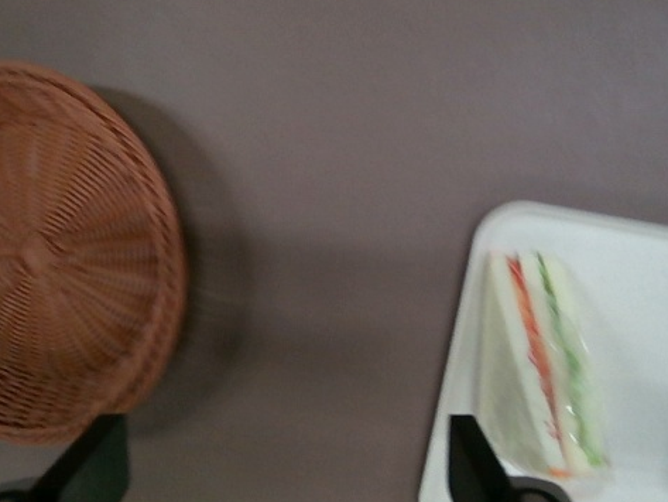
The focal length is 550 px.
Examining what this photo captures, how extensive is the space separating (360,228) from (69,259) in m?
0.242

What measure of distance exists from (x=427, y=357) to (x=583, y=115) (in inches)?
8.02

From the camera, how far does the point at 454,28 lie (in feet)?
1.220

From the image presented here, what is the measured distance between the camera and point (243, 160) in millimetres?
418

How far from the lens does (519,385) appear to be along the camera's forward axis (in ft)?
1.306

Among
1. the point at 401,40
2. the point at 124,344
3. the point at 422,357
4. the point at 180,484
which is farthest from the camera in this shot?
the point at 180,484

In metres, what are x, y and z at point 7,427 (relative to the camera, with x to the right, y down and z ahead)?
(-0.257, 0.139, 0.436)

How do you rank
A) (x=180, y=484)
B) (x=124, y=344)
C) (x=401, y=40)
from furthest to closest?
(x=180, y=484) → (x=124, y=344) → (x=401, y=40)

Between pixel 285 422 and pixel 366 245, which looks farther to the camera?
pixel 285 422

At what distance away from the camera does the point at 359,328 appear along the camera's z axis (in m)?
0.421

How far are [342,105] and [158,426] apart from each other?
0.308 meters

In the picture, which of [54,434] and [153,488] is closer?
[54,434]

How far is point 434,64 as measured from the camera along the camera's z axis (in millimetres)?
379

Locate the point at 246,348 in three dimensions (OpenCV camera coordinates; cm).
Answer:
(-7.0, 7.8, 44.3)

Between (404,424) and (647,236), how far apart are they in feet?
0.727

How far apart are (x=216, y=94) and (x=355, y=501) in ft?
1.113

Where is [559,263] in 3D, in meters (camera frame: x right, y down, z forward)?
(0.158, 0.009, 0.380)

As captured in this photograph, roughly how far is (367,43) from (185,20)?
14.1cm

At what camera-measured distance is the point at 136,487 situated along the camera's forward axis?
487 millimetres

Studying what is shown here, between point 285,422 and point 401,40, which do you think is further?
point 285,422

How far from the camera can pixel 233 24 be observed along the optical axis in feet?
1.324

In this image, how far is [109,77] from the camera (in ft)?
1.411

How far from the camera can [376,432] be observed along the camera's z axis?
1.417 feet
